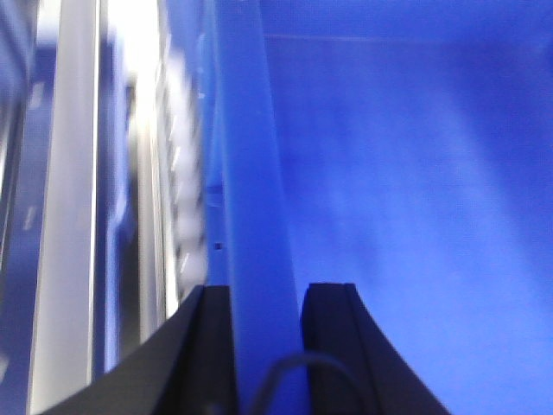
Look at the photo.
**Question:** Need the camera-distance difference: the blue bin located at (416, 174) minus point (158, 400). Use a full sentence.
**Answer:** The depth gap between point (158, 400) and the farther blue bin located at (416, 174) is 22.8 centimeters.

